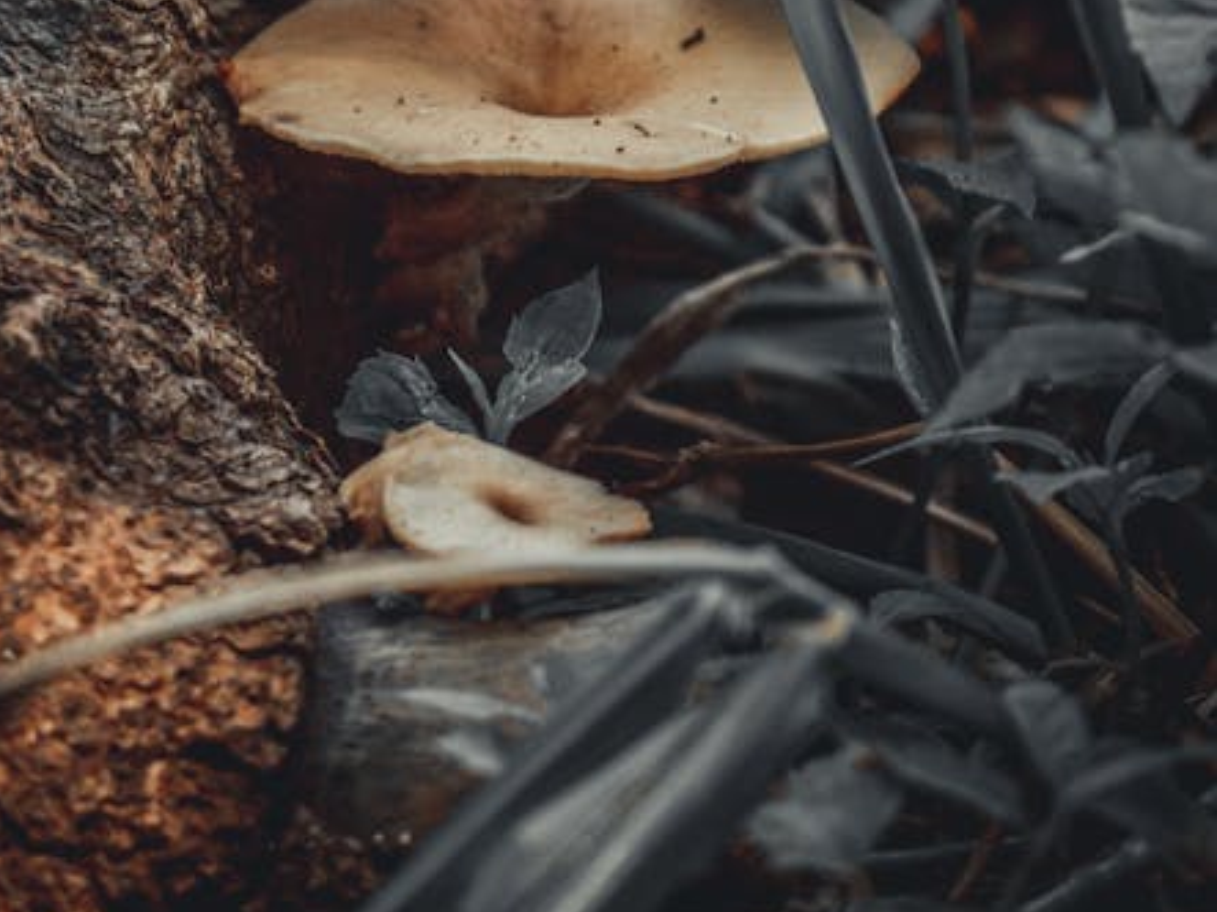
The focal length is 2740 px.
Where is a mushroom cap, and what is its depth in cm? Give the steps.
Location: (548, 67)
Endpoints: (229, 72), (916, 61)
Size in the image = sqrt((916 - 229)^2 + (72 - 61)^2) = 687 px
Physical size ≈ 7.8 cm
Distance from the camera = focal length * physical size / size in the image = 2740 * 7.8 / 687 = 31.1 cm
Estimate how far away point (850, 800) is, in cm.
22.7
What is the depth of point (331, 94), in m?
0.297
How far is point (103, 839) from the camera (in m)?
0.247
